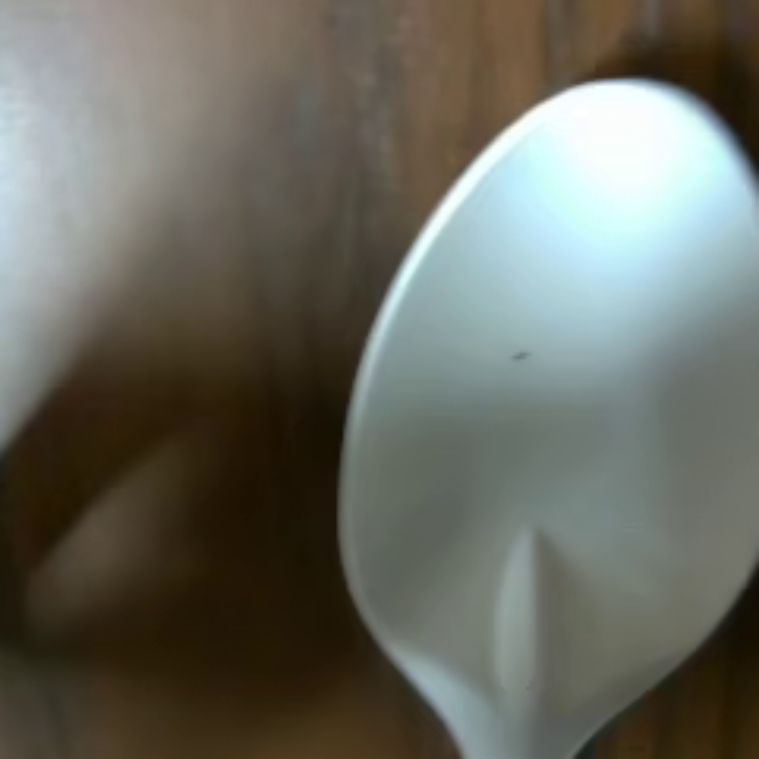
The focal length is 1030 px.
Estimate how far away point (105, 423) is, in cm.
10.0
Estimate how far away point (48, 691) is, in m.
0.11
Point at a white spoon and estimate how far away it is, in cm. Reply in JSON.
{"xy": [568, 442], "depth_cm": 9.0}
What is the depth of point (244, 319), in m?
0.10
